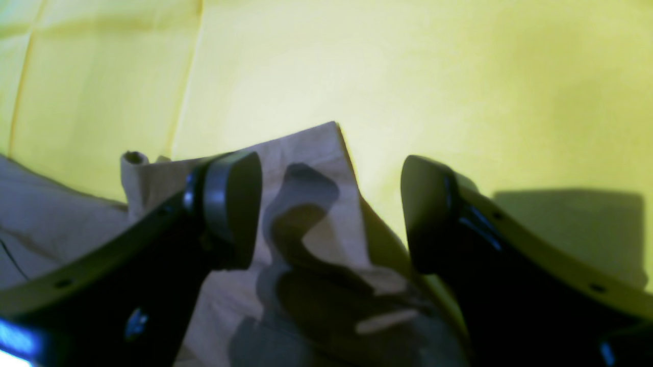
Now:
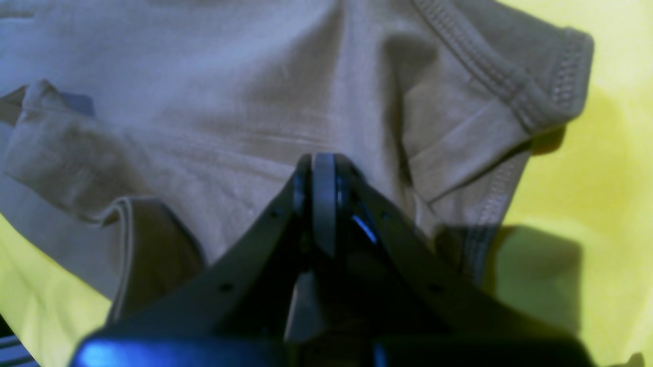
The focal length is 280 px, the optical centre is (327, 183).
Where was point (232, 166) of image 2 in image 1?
out of view
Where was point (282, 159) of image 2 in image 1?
out of view
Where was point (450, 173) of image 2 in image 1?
out of view
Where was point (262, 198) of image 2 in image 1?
out of view
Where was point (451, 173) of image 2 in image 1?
out of view
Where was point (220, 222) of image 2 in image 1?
out of view
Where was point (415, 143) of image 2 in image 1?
out of view
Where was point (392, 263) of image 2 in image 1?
on the gripper
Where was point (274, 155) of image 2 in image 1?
out of view
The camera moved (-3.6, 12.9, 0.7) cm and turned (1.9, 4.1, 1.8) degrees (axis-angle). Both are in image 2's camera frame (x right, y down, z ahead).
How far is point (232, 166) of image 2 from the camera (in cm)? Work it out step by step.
Match in image 1: out of view, so can't triangulate
Depth ≈ 13.8 cm
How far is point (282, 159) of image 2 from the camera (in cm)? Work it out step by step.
Match in image 1: out of view, so can't triangulate
Depth ≈ 13.1 cm
